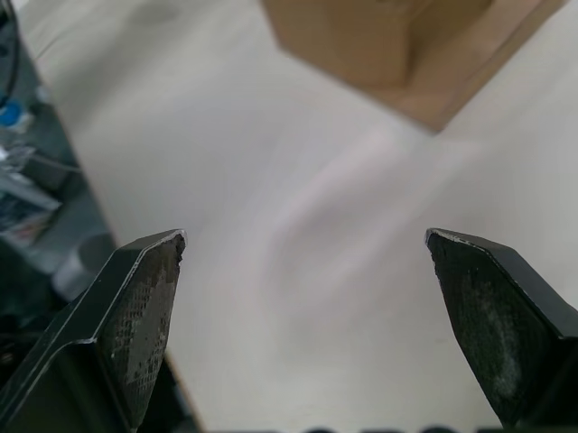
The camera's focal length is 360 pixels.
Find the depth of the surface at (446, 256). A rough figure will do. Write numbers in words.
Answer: Four inches
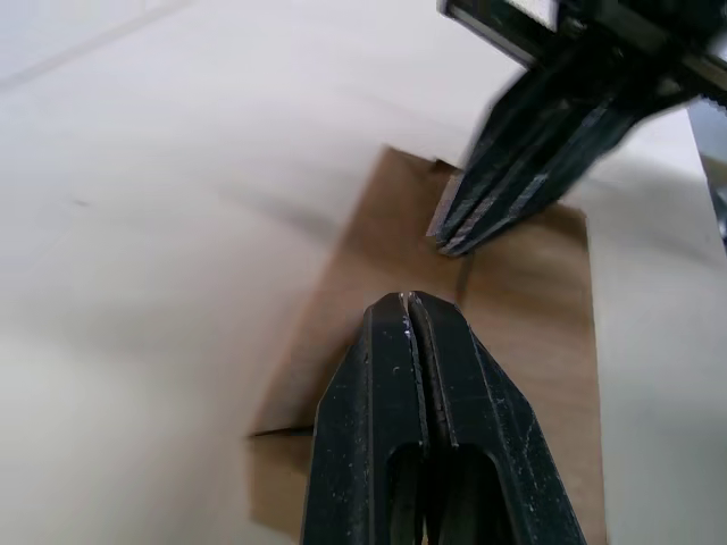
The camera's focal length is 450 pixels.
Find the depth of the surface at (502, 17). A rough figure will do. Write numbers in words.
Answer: Six inches
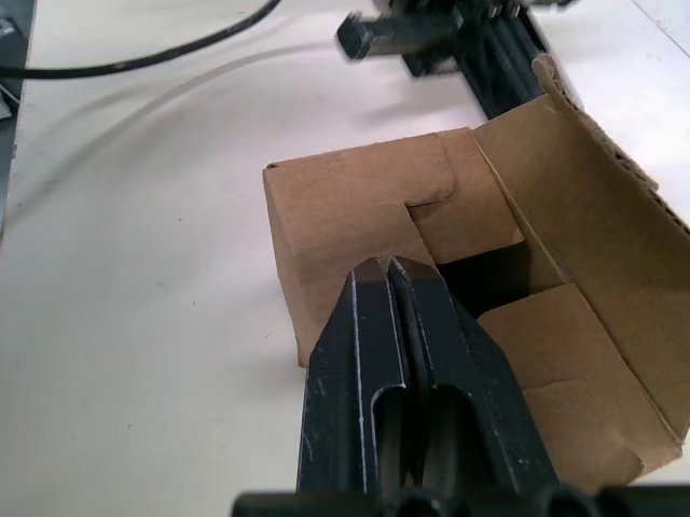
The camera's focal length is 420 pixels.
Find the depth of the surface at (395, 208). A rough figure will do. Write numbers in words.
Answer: Four inches
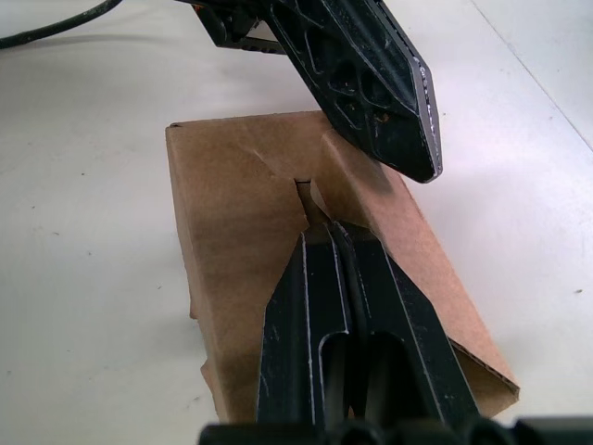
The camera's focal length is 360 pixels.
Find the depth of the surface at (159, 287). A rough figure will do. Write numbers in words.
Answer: Five inches
